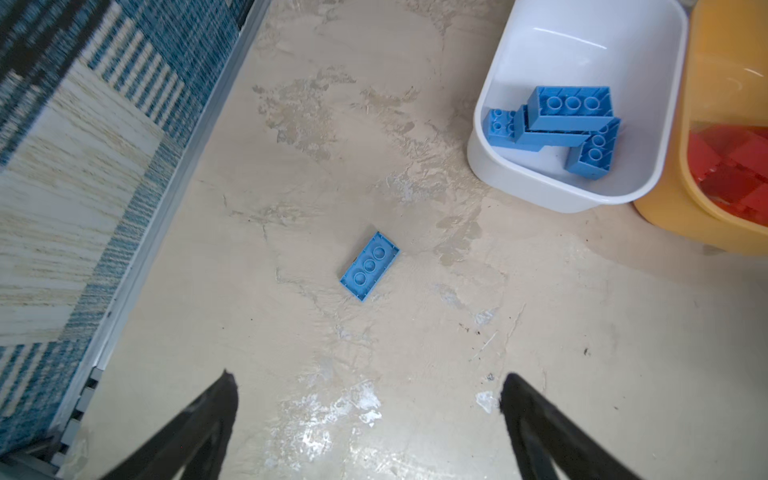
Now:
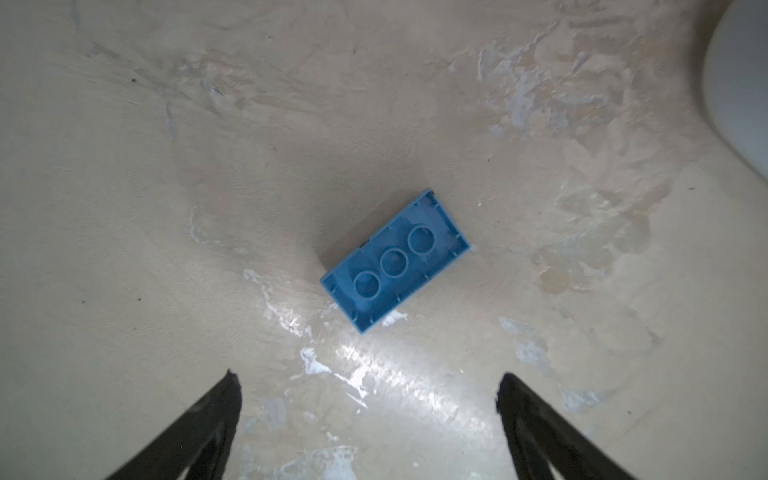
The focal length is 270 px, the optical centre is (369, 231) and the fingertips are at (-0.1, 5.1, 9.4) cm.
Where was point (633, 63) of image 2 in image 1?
[445, 168]
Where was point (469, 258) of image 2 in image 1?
[405, 259]
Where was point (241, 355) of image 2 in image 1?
[305, 337]
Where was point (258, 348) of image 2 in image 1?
[313, 330]
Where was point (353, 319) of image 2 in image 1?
[356, 296]
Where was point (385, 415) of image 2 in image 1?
[385, 352]
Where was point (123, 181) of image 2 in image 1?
[244, 263]
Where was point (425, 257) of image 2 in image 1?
[382, 260]
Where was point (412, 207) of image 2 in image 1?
[372, 240]
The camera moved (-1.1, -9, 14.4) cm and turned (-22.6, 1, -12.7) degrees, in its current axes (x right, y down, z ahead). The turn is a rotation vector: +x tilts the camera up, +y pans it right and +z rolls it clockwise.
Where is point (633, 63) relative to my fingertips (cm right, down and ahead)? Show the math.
Match in image 1: (445, 168)
Lens distortion: small
Corrected for the turn = (445, 168) rotated by (22.6, -1, 12.7) degrees = (480, 62)
Parallax in x = 480 - 633 = -153 px
Pixels from centre = 480 - 369 = 111 px
Depth = (focal length * move right - pixels from centre * move ahead) / parallax = (270 * (-1.1) - 111 * 14.4) / (-153) = (-297 - 1598.4) / (-153) = -1895.4 / (-153) = 12.4 cm
Right of the camera: about 12.2 cm
Down from the camera: about -7.2 cm
From the fingertips = (right, down, depth) - fingertips = (12.2, -7.2, 12.4) - (-0.1, 5.1, 9.4) = (12.3, -12.3, 3.0) cm
If I closed now, would that point be between the fingertips? no
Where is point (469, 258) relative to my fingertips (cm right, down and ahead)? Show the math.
Match in image 1: (405, 259)
Lens distortion: small
Corrected for the turn = (405, 259) rotated by (22.6, -1, 12.7) degrees = (406, 158)
Parallax in y = 158 - 258 = -100 px
Pixels from centre = 158 - 231 = -73 px
Depth = (focal length * move down - pixels from centre * move ahead) / parallax = (270 * (-9) - (-73) * 14.4) / (-100) = (-2430 - (-1051.2)) / (-100) = -1378.8 / (-100) = 13.8 cm
Right of the camera = (x - centre x) * depth / focal length = (469 - 369) * 13.8 / 270 = 5.1 cm
Down from the camera = (y - centre y) * depth / focal length = (258 - 231) * 13.8 / 270 = 1.4 cm
From the fingertips = (right, down, depth) - fingertips = (5.1, 1.4, 13.8) - (-0.1, 5.1, 9.4) = (5.2, -3.7, 4.4) cm
If I closed now, would that point be between the fingertips? no
